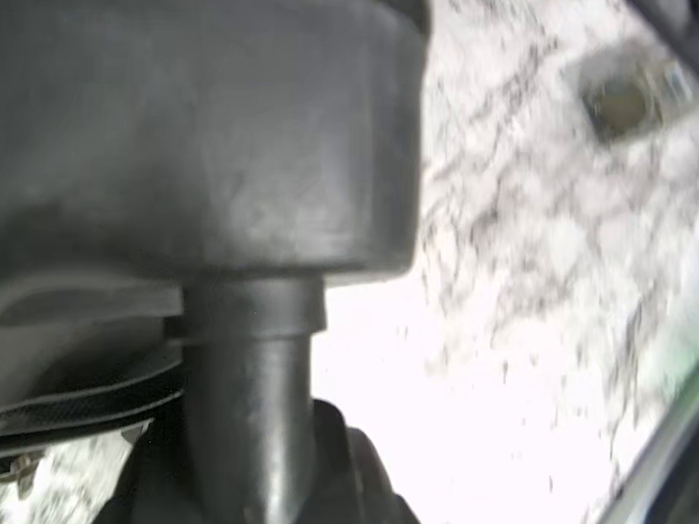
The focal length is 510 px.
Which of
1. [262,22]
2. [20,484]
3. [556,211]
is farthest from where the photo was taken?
[556,211]

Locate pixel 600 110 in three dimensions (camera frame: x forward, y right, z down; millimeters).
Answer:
(373, 157, -95)

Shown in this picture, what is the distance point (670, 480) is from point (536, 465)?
0.314 ft

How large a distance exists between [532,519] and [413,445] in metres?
0.083

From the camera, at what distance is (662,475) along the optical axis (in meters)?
0.366

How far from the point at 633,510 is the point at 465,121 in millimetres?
237

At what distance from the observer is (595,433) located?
34.8 cm

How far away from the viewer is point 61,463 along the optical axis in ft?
0.679

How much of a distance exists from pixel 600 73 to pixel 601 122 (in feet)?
0.118

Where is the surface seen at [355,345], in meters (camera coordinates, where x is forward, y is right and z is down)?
(0.280, 0.000, 0.041)

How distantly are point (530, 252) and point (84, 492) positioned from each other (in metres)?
0.276

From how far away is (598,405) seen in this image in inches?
13.83

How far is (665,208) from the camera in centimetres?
39.9

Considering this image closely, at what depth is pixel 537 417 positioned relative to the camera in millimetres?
329

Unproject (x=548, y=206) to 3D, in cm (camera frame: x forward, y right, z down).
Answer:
(35.1, 11.7, -3.4)

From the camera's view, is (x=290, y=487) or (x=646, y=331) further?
(x=646, y=331)

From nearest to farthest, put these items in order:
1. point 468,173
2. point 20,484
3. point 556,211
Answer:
point 20,484
point 468,173
point 556,211

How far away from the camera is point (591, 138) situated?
0.375 m

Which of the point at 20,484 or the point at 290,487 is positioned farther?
the point at 20,484

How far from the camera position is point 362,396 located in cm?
27.9

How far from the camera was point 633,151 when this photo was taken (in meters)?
0.392

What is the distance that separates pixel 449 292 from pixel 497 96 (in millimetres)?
123

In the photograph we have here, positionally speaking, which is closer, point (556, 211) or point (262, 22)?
point (262, 22)
